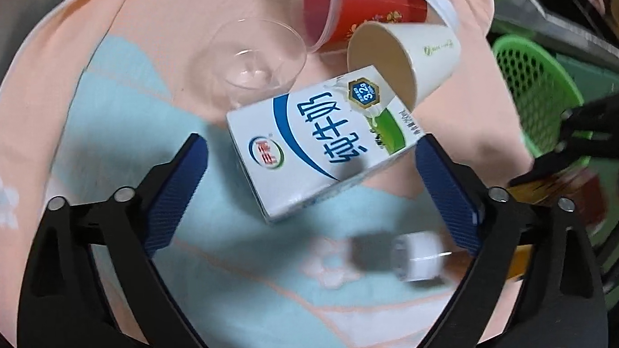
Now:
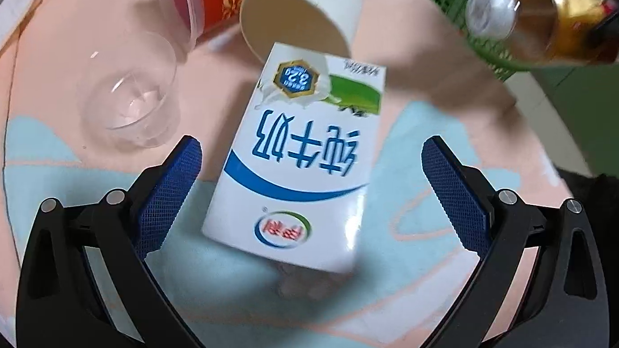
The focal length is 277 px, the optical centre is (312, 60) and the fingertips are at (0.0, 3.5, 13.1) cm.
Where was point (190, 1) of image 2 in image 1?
[330, 17]
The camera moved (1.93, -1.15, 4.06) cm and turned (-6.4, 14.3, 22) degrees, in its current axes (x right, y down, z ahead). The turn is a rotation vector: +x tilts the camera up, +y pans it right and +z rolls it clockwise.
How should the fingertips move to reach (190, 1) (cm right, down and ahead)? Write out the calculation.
Same point in image 1: (330, 17)
Lens distortion: too large to triangulate
Depth ≈ 14.8 cm
Right of the camera ≈ -7.1 cm
Down from the camera ≈ -3.5 cm
Offset = (right, down, depth) - fingertips = (-7.1, -3.5, 14.8) - (0.0, 3.5, 13.1) = (-7.1, -7.0, 1.7) cm
Between the fingers? no
